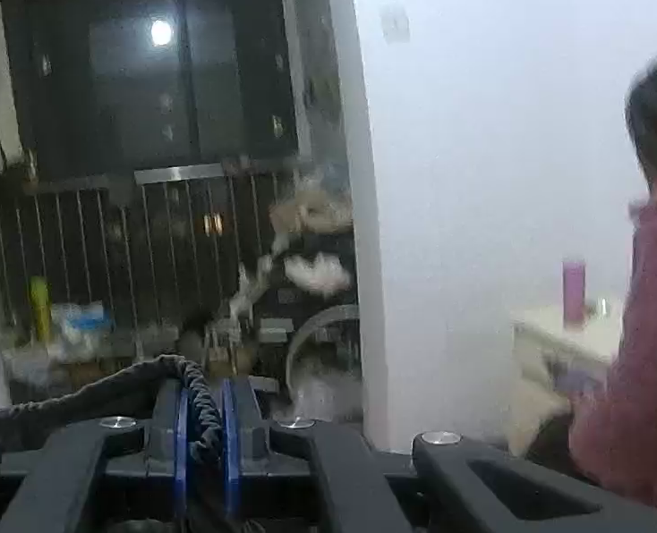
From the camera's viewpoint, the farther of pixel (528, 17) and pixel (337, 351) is pixel (337, 351).
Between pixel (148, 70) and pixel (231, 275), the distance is 4 feet.
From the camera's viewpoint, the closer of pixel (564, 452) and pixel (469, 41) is pixel (564, 452).
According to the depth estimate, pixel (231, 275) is 11 feet from the camera.
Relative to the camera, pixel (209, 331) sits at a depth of 8 feet.
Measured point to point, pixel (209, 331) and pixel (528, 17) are 5 feet apart.
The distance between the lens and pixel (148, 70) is 10 feet.
